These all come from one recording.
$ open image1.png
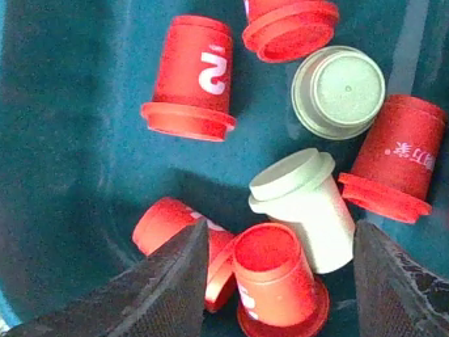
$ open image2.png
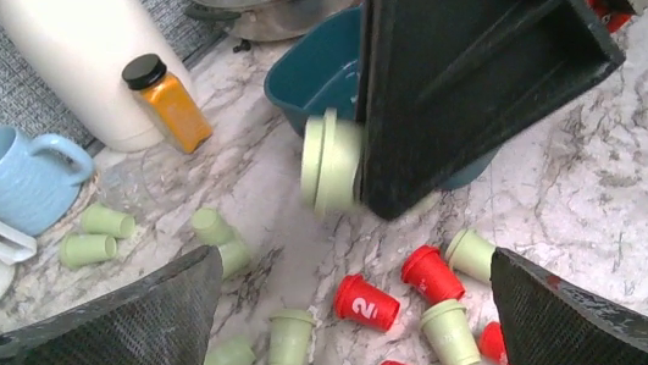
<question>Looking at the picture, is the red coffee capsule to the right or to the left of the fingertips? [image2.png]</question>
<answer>right</answer>
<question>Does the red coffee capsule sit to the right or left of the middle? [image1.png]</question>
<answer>right</answer>
